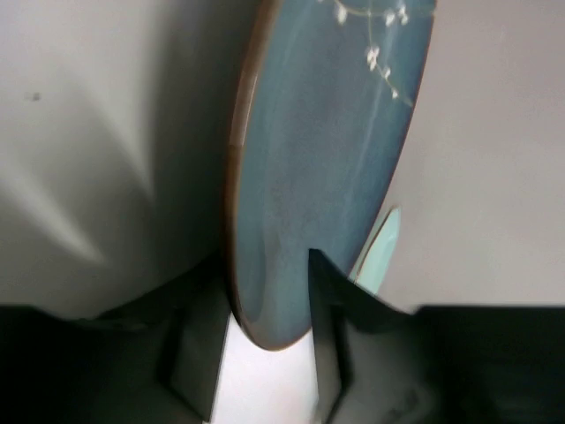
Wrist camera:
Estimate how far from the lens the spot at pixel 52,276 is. ~8.0 cm
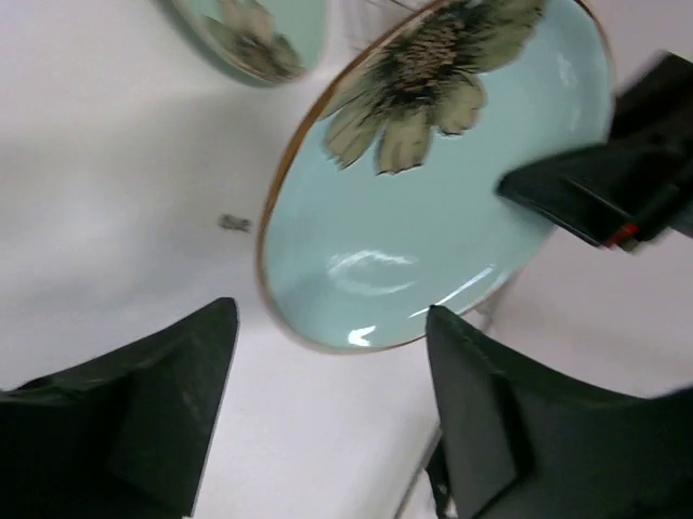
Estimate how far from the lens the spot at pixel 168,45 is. ~27.7 cm
